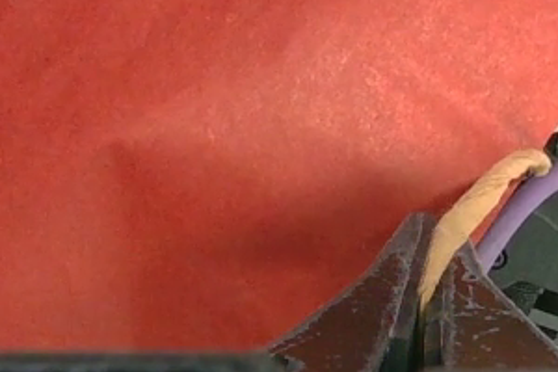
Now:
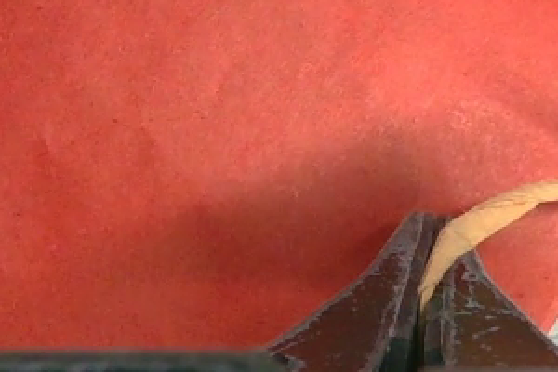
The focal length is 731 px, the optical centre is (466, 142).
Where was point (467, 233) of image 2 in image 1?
moved
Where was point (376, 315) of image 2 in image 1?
on the gripper
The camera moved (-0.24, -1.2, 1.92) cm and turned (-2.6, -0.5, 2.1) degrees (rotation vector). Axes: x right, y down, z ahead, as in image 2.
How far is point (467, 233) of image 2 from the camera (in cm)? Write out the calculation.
Same point in image 1: it moved, so can't triangulate
Depth ≈ 13.8 cm
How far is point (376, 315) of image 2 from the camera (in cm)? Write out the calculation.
Same point in image 1: it moves with the camera, so can't triangulate
Depth ≈ 9.4 cm
